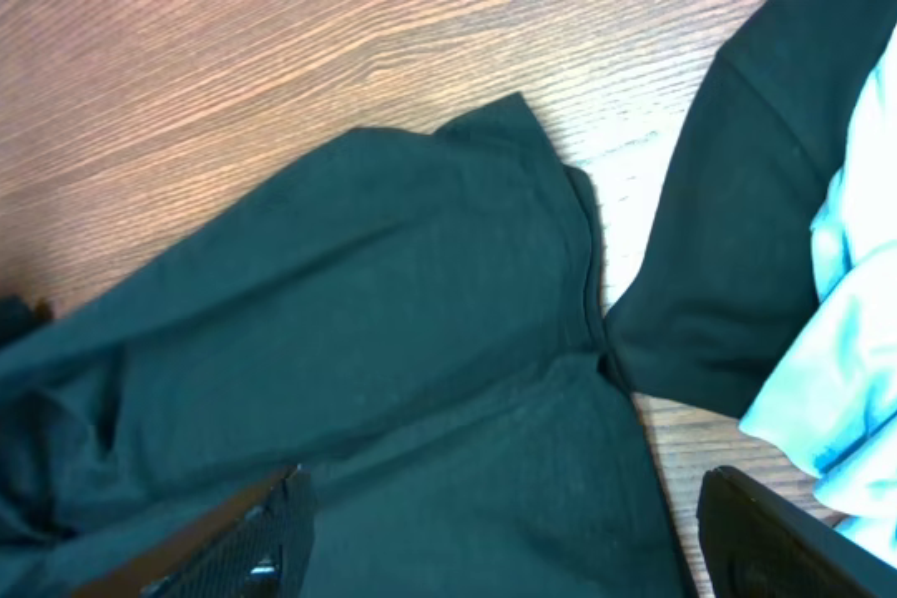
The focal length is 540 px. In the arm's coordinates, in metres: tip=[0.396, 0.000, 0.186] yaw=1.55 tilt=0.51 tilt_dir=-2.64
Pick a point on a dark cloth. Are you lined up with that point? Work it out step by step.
Dark cloth: at (356, 338)
Spot straight below the gripper: (607, 367)
Error right in the picture ≈ -0.150 m
Error up in the picture ≈ 0.012 m
Picture right, in the arm's axes = (cos(yaw), sin(yaw)) = (cos(1.55), sin(1.55)) = (0.021, 1.000)
Picture up, in the arm's axes = (-sin(yaw), cos(yaw)) = (-1.000, 0.021)
Move = error right * picture right + error up * picture up = -0.150 * (0.021, 1.000) + 0.012 * (-1.000, 0.021) = (-0.015, -0.150) m
Goal = tip + move = (0.396, 0.000) + (-0.015, -0.150) = (0.381, -0.150) m
Distance to move = sqrt((-0.015)^2 + (-0.150)^2) = 0.151 m
Lined up (within 0.02 m)? 0.151 >= 0.02, so no
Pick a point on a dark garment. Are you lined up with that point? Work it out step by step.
Dark garment: at (711, 314)
Spot straight below the gripper: (607, 367)
Error right in the picture ≈ 0.050 m
Error up in the picture ≈ 0.028 m
Picture right, in the arm's axes = (cos(yaw), sin(yaw)) = (cos(1.55), sin(1.55)) = (0.021, 1.000)
Picture up, in the arm's axes = (-sin(yaw), cos(yaw)) = (-1.000, 0.021)
Move = error right * picture right + error up * picture up = 0.050 * (0.021, 1.000) + 0.028 * (-1.000, 0.021) = (-0.027, 0.051) m
Goal = tip + move = (0.396, 0.000) + (-0.027, 0.051) = (0.369, 0.051) m
Distance to move = sqrt((-0.027)^2 + 0.051^2) = 0.058 m
Lined up (within 0.02 m)? 0.058 >= 0.02, so no
